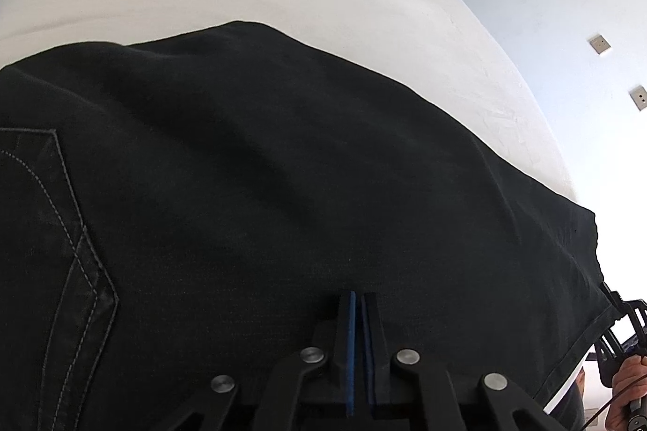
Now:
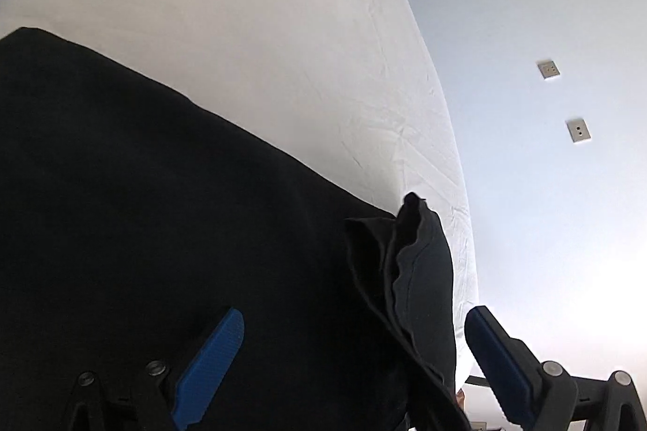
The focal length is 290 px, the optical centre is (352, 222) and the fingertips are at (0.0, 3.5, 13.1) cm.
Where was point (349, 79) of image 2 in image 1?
[469, 79]
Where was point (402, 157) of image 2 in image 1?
[523, 140]
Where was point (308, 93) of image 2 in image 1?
[451, 91]
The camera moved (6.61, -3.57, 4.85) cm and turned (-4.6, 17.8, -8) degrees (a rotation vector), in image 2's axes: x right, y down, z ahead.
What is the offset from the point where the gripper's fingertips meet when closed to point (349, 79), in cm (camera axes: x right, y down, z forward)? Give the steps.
In image 1: (469, 79)
Lens distortion: too large to triangulate
Depth: about 24.3 cm
Right of the camera: about -0.3 cm
Down from the camera: about -13.2 cm
From the fingertips = (right, down, depth) - fingertips = (-0.3, -13.2, 24.3) - (0.0, 3.5, 13.1) = (-0.3, -16.7, 11.2) cm
Between the fingers? no
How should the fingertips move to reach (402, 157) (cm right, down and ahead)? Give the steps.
In image 1: (523, 140)
Lens distortion: too large to triangulate
Depth: about 28.9 cm
Right of the camera: about 5.1 cm
Down from the camera: about -6.7 cm
From the fingertips = (right, down, depth) - fingertips = (5.1, -6.7, 28.9) - (0.0, 3.5, 13.1) = (5.1, -10.2, 15.8) cm
Between the fingers? no
